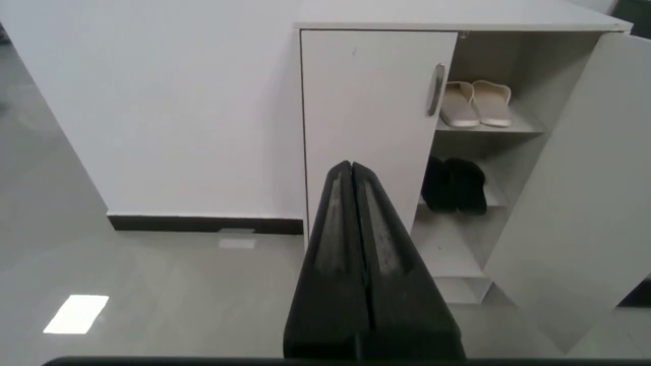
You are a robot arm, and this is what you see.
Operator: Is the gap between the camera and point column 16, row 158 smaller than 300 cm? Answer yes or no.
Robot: yes
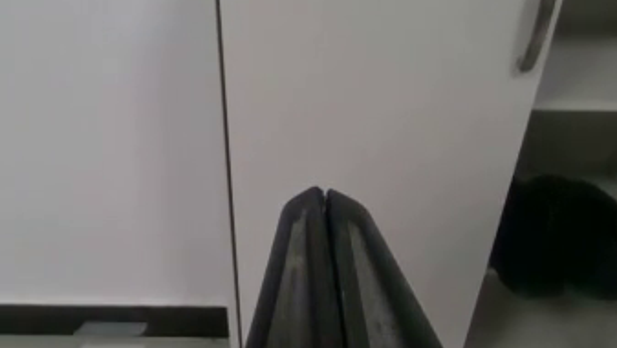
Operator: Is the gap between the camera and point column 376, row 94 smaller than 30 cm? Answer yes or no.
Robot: no
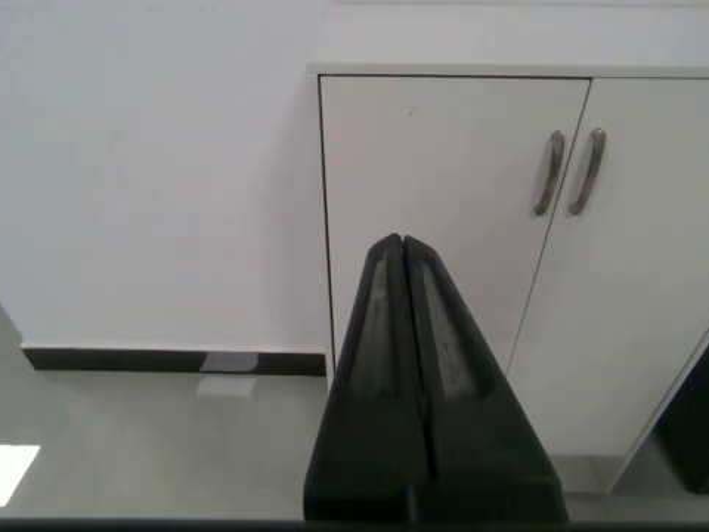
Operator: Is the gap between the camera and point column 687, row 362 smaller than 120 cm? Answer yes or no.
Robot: yes
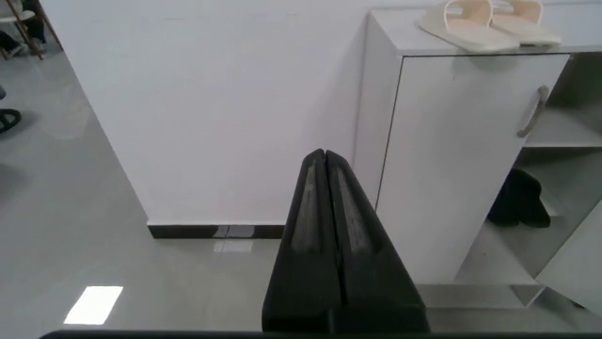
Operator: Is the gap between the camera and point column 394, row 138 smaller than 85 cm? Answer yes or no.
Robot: yes
